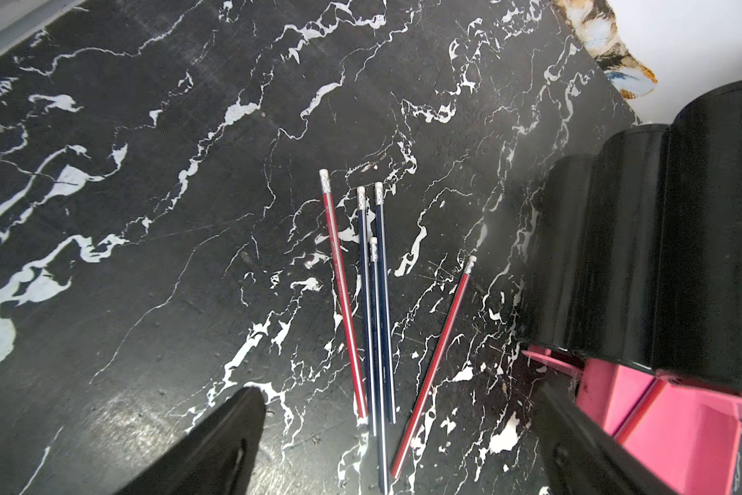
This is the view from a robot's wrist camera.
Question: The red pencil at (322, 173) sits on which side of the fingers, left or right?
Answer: Left

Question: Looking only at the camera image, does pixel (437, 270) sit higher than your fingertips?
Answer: Yes

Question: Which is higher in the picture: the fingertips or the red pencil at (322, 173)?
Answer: The red pencil at (322, 173)

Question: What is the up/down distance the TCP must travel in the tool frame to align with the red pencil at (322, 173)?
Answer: 2.9 cm up

